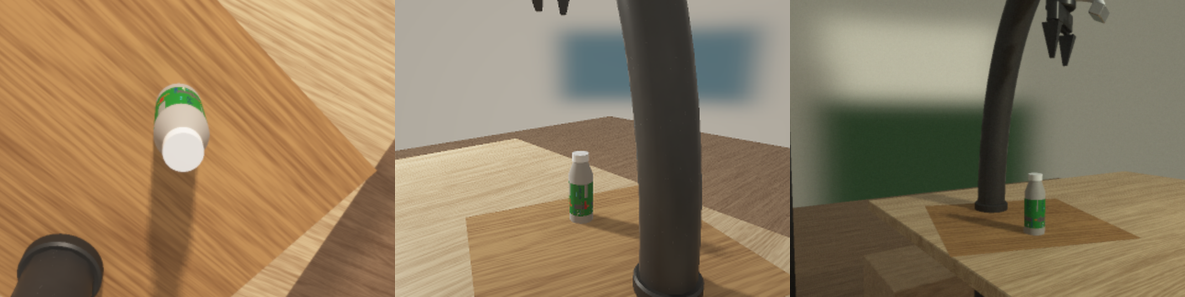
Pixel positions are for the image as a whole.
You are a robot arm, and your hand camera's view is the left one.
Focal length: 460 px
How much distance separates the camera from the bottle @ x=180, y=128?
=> ~340 mm
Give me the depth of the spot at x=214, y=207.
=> ~495 mm
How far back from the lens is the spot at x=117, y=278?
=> ~518 mm
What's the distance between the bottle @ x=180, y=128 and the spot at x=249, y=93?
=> ~137 mm
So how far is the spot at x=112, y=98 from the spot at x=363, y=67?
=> ~245 mm
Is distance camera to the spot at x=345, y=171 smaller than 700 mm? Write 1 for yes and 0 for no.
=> 1
